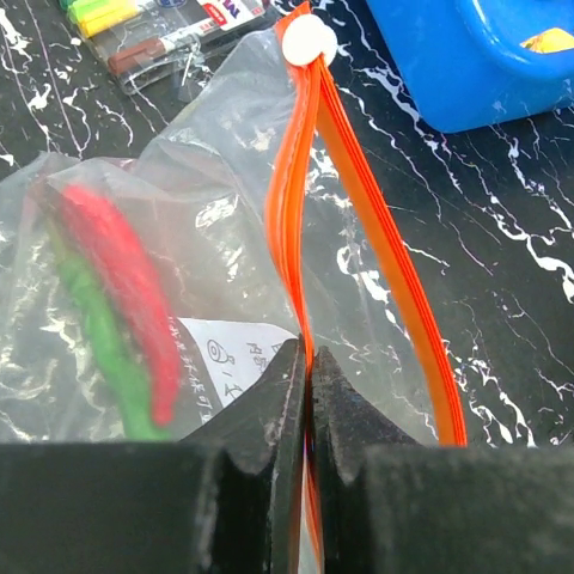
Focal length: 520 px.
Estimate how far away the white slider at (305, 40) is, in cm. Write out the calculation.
Physical span ≈ 1.7 cm
Endpoints: (281, 40), (336, 40)
Apparent span = 336 − 281 = 55 px
Distance = focal length × physical span / apparent span = 520 × 1.7 / 55 = 16.1 cm
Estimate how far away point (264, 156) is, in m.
0.345
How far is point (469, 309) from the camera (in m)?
0.394
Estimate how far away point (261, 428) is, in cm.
8.6
